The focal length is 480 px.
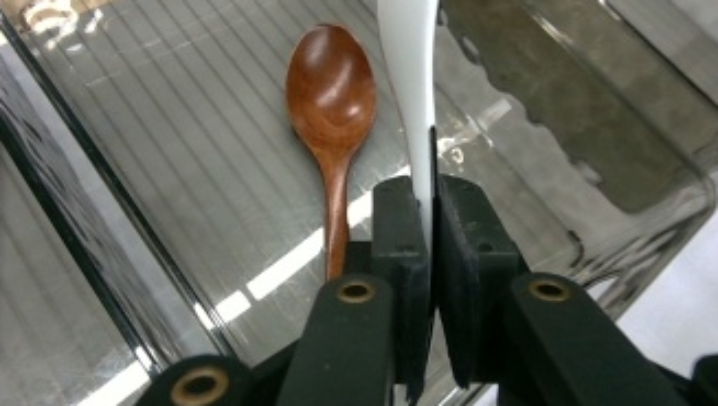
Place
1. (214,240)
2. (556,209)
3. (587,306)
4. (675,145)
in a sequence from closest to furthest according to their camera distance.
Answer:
(587,306), (675,145), (214,240), (556,209)

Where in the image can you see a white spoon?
(409, 18)

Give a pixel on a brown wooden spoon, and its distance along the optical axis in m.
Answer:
(330,102), 0.210 m

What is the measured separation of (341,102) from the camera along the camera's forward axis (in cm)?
21.1

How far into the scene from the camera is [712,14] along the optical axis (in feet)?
0.914

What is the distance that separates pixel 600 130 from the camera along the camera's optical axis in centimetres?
17.7

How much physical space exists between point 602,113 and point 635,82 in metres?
0.026

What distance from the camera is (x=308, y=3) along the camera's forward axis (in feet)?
0.824

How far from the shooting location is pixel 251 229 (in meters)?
0.204

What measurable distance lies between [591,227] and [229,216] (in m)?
0.162

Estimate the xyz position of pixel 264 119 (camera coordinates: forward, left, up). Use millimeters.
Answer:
(223, 43, 39)

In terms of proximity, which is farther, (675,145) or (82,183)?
(82,183)

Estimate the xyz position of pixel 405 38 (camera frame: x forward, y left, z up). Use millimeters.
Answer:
(93, -9, 33)

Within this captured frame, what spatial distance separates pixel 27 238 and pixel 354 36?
0.170 meters

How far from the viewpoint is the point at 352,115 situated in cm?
21.2

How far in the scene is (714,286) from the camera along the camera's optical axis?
226mm

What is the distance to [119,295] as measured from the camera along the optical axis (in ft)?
0.420

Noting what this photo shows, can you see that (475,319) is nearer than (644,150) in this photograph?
Yes

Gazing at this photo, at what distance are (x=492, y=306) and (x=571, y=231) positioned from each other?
0.555 feet
